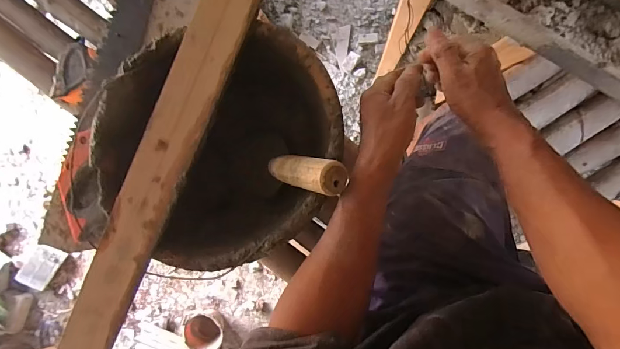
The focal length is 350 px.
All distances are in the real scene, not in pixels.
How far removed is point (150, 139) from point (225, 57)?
118mm

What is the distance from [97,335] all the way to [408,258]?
371 millimetres

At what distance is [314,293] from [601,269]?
0.718ft

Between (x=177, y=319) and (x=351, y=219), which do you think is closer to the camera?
(x=351, y=219)

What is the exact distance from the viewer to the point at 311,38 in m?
2.229

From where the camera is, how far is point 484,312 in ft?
1.092

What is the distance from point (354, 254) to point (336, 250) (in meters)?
0.018

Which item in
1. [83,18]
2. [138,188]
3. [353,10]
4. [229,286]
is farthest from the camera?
[229,286]

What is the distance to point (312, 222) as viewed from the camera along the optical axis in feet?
1.235

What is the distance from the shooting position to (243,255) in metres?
0.380

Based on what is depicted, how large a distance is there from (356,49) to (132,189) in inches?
79.34

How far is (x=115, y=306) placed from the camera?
393 millimetres

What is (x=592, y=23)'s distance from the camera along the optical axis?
352mm

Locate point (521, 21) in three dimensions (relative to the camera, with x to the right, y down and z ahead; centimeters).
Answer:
(20.2, -14.6, 33.5)

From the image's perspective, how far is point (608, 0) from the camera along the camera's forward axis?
355mm

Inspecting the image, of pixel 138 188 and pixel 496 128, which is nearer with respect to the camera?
pixel 496 128

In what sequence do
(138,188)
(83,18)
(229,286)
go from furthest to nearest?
(229,286) > (83,18) > (138,188)

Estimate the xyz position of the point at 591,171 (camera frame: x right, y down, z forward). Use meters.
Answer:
(0.459, -0.004, 0.570)

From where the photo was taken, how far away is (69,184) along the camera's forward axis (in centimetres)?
49.8

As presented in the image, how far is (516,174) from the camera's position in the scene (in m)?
0.319

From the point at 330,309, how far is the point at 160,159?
0.778 ft

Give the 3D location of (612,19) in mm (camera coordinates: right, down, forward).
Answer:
(298, -153, 346)
